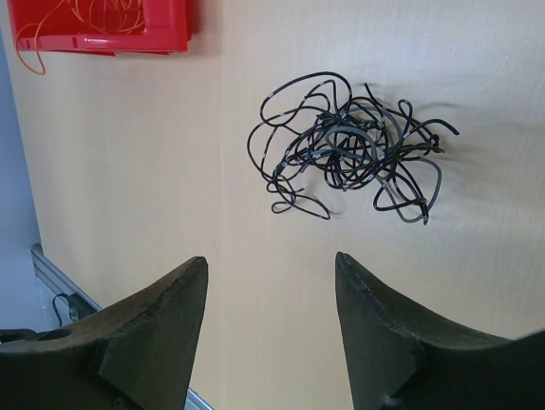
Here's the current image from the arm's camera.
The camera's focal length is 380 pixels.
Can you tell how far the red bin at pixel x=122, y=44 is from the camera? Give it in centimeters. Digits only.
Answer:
26
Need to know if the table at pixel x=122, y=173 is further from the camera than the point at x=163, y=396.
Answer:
Yes
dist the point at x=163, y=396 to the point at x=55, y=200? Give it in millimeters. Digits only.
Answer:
600
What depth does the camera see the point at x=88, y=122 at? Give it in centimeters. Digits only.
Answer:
46
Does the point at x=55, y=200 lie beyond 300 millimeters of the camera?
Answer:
Yes
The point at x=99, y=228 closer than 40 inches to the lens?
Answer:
Yes
